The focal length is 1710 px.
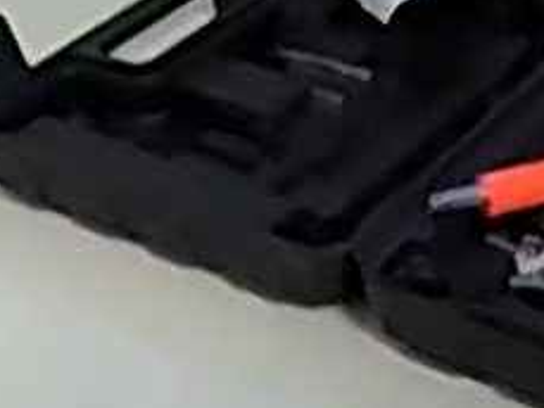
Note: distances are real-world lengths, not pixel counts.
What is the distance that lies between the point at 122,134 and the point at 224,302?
94 mm

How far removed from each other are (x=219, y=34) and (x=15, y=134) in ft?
0.37

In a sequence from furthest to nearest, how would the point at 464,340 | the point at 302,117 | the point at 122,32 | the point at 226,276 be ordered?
1. the point at 122,32
2. the point at 302,117
3. the point at 226,276
4. the point at 464,340

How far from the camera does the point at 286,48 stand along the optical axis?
688 millimetres

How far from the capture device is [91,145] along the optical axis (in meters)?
0.62

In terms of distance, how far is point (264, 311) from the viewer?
577mm

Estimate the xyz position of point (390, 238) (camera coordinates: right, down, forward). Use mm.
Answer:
(38, 11, 555)

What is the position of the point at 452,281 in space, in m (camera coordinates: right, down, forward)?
(0.057, 0.024, 0.536)

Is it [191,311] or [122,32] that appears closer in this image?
[191,311]

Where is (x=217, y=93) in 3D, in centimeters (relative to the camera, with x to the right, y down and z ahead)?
(-2.1, -4.2, 65.9)

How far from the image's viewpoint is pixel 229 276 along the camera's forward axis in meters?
0.58

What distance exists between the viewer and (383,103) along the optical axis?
0.66m

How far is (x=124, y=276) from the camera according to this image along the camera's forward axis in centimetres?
59.8

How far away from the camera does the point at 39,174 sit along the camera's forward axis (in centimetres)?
61.7

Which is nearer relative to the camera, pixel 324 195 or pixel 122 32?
pixel 324 195

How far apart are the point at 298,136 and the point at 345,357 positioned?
0.11 metres

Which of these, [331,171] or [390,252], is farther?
[331,171]

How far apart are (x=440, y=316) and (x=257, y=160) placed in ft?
0.44

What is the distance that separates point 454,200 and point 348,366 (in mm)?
65

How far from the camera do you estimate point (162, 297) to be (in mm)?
591

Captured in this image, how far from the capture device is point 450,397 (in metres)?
0.54

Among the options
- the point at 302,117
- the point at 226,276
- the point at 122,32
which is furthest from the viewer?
the point at 122,32
